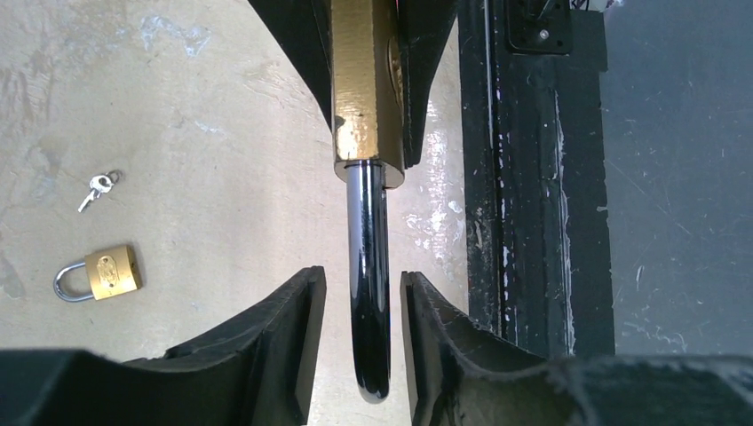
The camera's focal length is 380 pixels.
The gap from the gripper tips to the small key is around 28 cm.
